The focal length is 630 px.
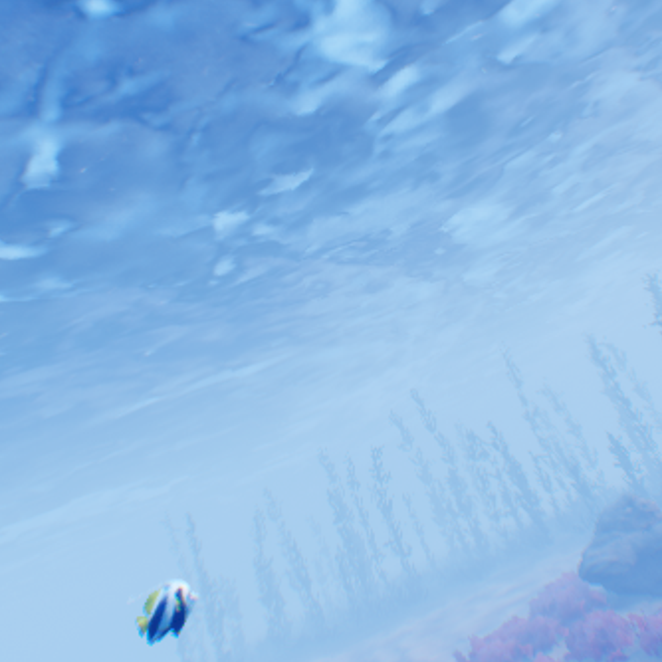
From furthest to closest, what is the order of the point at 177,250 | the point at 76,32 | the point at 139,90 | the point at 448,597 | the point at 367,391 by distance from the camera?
the point at 367,391 > the point at 448,597 > the point at 177,250 > the point at 139,90 > the point at 76,32

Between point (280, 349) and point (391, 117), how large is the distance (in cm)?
1829

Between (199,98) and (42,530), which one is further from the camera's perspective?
(42,530)

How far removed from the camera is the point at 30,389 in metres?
25.8

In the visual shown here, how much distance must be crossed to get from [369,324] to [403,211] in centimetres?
1286

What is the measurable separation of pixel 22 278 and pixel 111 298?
11.0 ft

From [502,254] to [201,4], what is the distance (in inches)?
944

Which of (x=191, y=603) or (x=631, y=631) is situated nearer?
(x=191, y=603)

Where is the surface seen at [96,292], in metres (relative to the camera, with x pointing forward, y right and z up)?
(20.12, -7.10, 1.38)

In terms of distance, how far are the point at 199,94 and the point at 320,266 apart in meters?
12.0

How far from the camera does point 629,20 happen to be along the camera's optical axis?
15.8m

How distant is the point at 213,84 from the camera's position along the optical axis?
12961 mm

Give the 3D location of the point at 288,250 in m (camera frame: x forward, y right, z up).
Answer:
(22.21, -1.43, 2.96)

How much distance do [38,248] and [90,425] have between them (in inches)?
707

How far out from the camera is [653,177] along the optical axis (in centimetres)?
2921

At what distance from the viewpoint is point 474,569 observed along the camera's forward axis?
96.3 ft

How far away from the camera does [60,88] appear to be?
1176cm

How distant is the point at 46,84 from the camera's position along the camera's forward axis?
37.9 ft

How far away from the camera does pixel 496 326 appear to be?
48536 millimetres

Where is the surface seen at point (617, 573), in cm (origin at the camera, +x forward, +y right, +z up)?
(1528, 662, -537)

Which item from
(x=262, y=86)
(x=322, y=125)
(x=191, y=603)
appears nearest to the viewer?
(x=191, y=603)

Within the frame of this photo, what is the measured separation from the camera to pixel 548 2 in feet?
45.8

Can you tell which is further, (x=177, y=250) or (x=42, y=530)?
(x=42, y=530)
